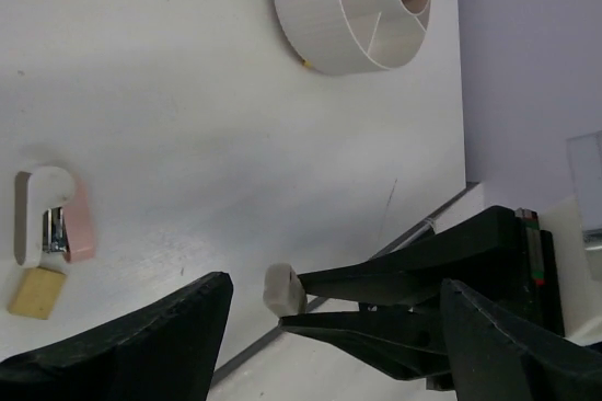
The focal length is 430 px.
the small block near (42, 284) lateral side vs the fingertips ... Left
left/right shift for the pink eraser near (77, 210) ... Left 17 cm
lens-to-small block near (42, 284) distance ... 28 cm
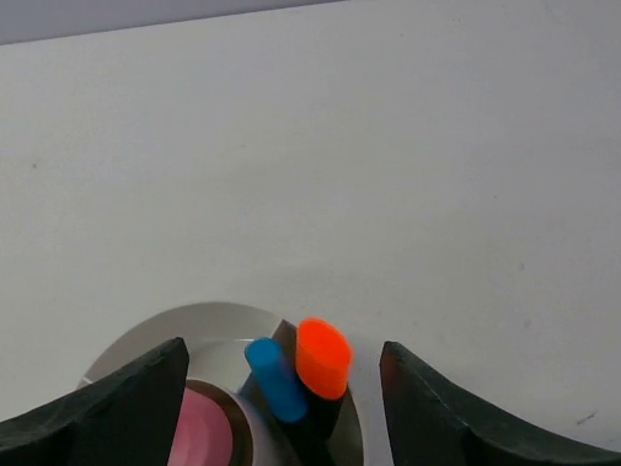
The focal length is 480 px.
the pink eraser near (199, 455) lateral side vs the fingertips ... Left
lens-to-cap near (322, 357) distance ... 19 cm
